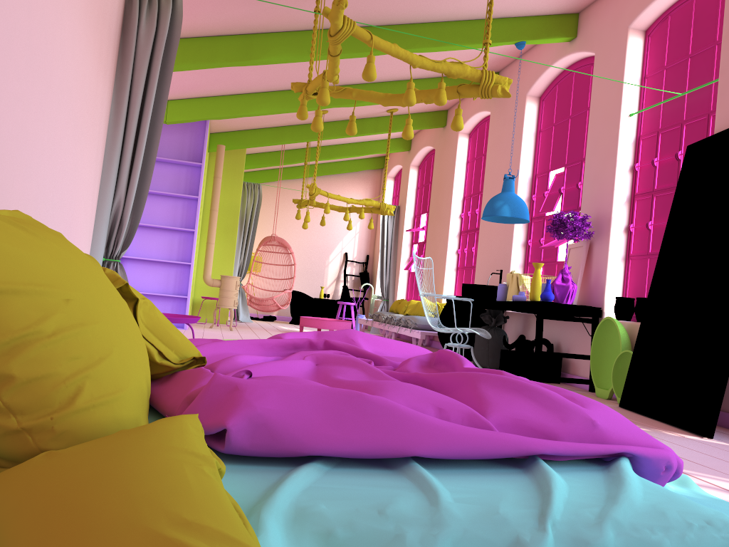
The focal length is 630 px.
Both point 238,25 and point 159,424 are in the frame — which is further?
point 238,25

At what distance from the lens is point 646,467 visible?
80.8 inches

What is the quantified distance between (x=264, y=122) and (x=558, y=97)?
4528 millimetres

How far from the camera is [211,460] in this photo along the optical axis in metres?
1.20

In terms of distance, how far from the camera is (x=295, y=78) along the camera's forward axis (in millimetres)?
7942

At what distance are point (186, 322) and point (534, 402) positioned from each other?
2212 mm

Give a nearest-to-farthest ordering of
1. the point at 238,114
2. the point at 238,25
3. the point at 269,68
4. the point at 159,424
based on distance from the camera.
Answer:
the point at 159,424
the point at 238,25
the point at 269,68
the point at 238,114

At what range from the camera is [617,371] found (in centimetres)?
542

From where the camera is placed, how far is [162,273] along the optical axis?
897 cm

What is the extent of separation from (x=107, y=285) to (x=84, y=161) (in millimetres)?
2350

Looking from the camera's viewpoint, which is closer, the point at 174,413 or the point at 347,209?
the point at 174,413

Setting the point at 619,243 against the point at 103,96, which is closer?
the point at 103,96

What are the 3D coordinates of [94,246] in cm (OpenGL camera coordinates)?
(-178, 22, -415)

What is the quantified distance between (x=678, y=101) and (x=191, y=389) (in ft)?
17.9

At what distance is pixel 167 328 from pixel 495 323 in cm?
579

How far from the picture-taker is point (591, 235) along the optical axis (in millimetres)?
6332

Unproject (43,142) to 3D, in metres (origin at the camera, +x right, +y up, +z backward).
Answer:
(-1.43, 0.61, -2.80)

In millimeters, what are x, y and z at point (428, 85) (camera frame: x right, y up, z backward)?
(892, 2729, -8842)

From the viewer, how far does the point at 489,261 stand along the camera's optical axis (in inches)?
344

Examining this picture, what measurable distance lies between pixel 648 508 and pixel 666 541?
0.10 m

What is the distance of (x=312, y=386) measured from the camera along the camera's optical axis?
1635mm

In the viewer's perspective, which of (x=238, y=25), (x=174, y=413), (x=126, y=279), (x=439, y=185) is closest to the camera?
(x=174, y=413)

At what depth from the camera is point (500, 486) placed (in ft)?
5.21
